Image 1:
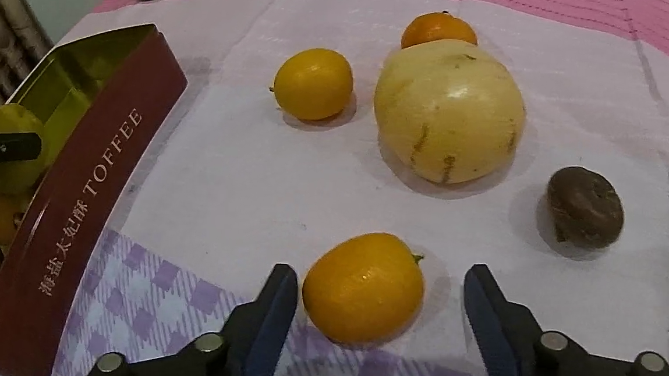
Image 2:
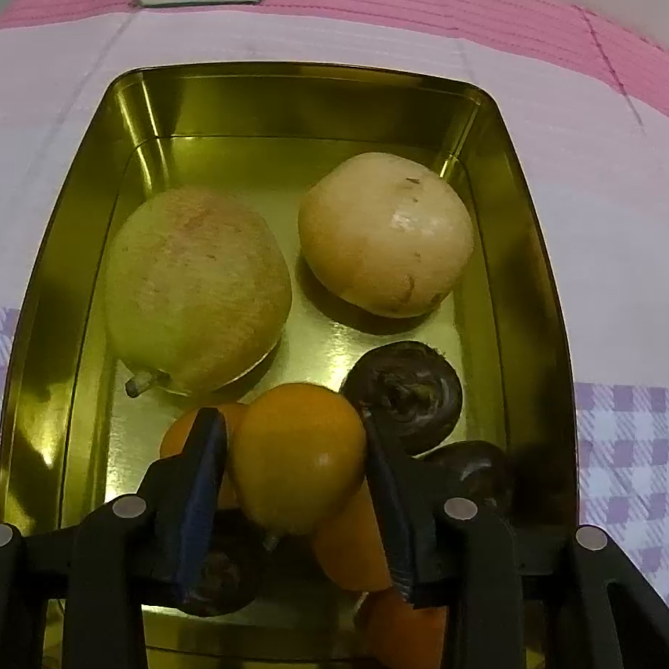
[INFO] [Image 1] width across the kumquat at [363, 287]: 3.9 cm
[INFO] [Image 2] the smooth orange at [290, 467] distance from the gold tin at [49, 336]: 9.9 cm
